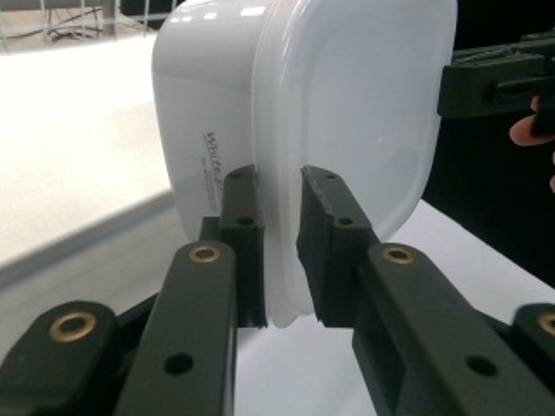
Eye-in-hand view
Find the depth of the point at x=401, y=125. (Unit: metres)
0.187 metres.
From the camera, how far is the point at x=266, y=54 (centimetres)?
10.8 centimetres.
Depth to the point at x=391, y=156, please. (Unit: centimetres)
19.0 centimetres.
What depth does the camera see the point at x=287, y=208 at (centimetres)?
12.5 centimetres.
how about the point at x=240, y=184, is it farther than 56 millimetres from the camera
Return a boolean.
True
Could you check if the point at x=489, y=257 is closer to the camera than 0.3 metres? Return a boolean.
False
